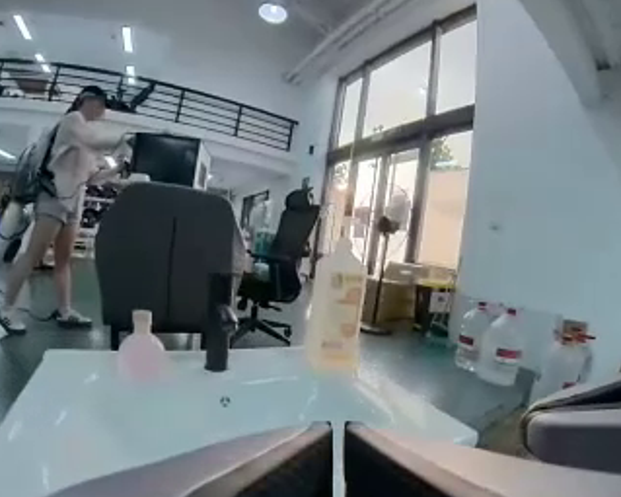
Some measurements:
From this vantage point, how far off is the office chair seen at (x=170, y=264)?
Around 0.80 m
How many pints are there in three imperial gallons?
There are 24 pints in three imperial gallons.
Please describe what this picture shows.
The picture shows a bright, high-ceilinged indoor space seen past dark gripper jaws, with a white sink holding two bottles in the foreground, dark chairs behind it, a person standing on the left and tall windows on the right.
What is the depth value of the surface at (x=520, y=223)?
Around 2.38 m
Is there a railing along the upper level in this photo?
Yes, there is.
What's the 3D distance the surface at (x=520, y=223) to the office chair seen at (x=170, y=264)?
Around 2.85 m
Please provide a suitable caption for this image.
A gripper's view over a white sink in a spacious workspace.
